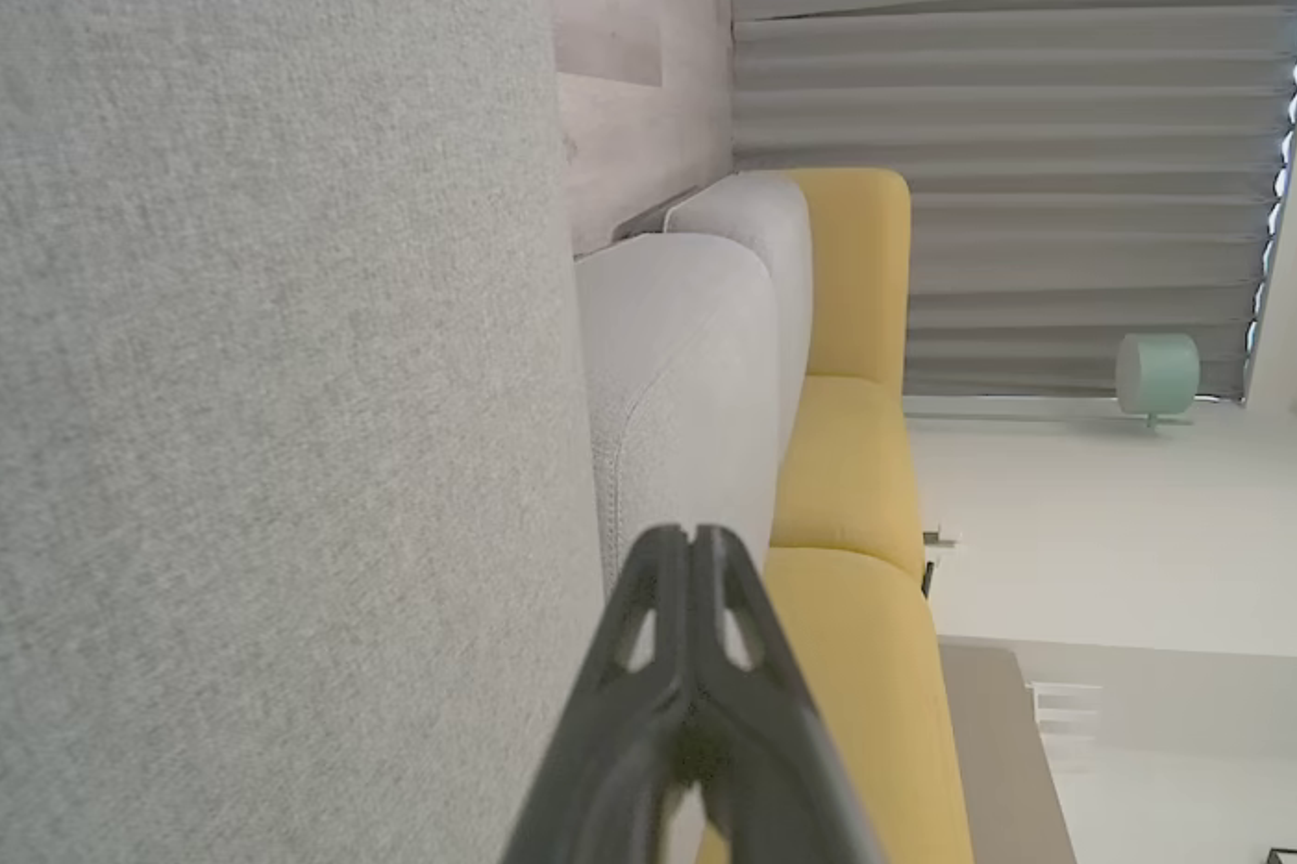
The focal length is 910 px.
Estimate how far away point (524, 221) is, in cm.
30.3
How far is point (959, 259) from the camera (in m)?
3.582
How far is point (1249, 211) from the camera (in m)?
3.345
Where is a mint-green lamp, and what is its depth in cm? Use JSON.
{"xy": [1157, 372], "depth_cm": 307.5}
